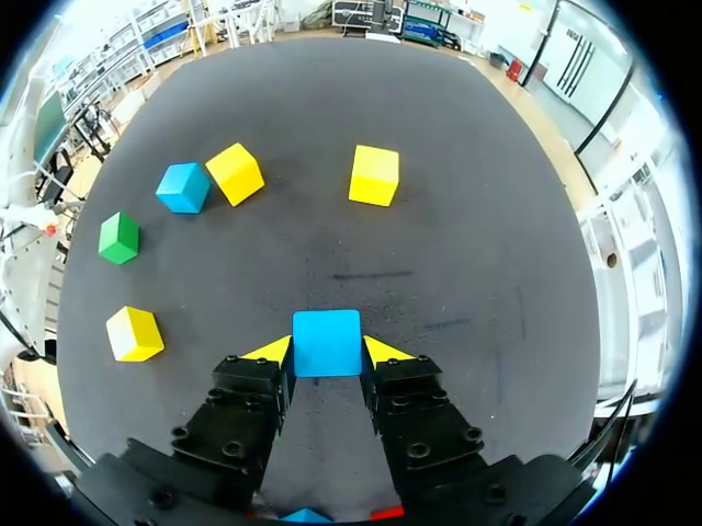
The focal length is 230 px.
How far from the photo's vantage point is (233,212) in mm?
162

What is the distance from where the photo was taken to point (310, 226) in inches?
6.25

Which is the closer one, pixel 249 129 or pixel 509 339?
pixel 509 339

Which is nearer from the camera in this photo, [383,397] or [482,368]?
[383,397]

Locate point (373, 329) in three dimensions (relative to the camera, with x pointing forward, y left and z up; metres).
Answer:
(0.135, -0.023, -0.045)

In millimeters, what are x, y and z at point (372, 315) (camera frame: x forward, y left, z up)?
(139, -23, -37)

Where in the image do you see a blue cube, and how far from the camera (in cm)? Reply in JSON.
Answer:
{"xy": [326, 343], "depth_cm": 9.7}

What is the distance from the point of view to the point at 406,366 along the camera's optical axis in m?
0.07

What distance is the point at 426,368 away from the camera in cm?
6.9

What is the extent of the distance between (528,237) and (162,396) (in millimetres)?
334

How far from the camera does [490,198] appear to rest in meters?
0.17

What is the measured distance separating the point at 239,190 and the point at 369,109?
0.16m

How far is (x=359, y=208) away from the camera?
16.5 cm

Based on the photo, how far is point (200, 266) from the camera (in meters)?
0.14

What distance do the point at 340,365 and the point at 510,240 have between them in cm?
17.6

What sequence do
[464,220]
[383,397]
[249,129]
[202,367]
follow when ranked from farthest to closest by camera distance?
[249,129], [464,220], [202,367], [383,397]

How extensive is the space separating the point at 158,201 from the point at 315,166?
15.1cm

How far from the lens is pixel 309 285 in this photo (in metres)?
0.14
